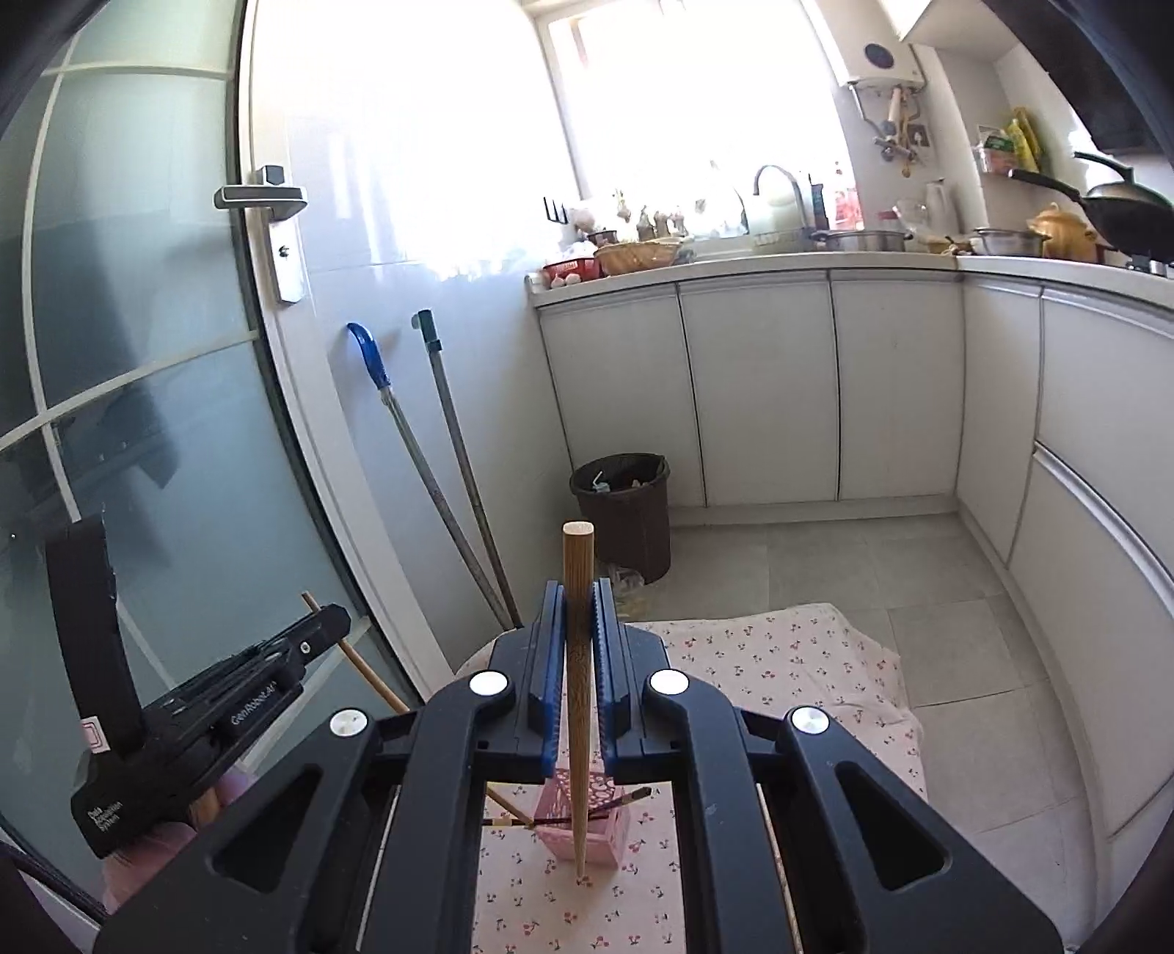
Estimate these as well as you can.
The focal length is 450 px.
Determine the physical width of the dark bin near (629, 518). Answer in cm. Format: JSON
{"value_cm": 21.0}
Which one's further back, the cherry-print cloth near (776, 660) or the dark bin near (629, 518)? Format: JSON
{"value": "dark bin"}
